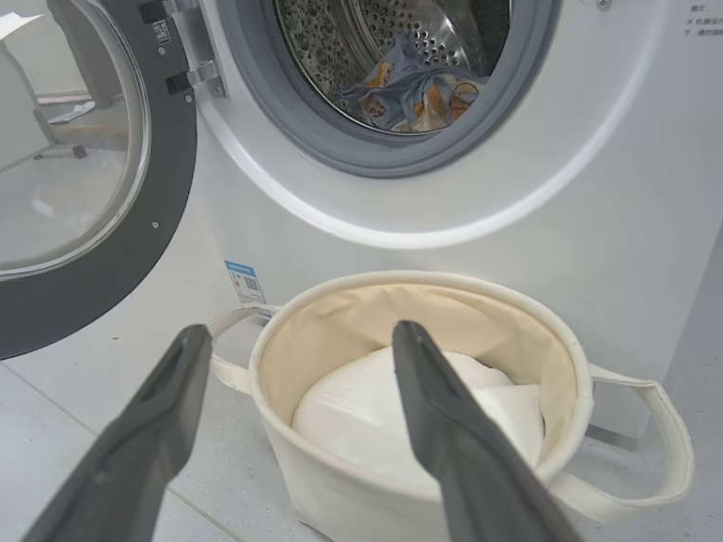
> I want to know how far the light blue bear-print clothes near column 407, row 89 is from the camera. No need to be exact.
roughly 56 cm
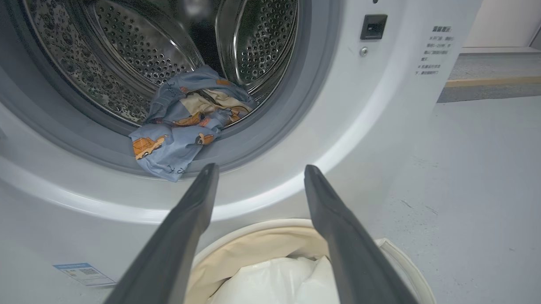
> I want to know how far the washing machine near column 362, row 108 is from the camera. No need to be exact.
roughly 25 cm
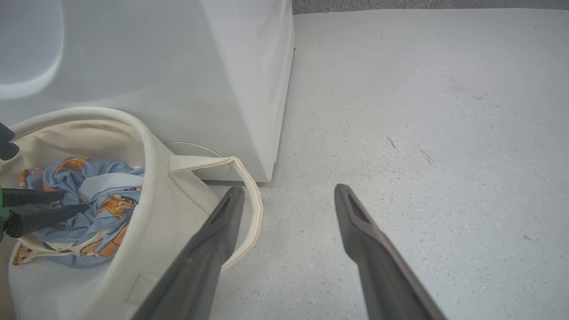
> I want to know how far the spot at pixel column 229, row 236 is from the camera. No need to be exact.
roughly 9 cm
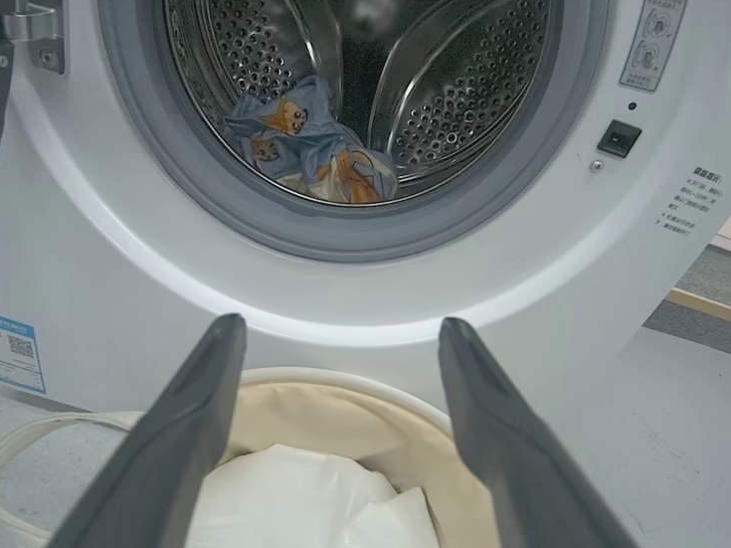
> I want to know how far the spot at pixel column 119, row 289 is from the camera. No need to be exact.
roughly 45 cm
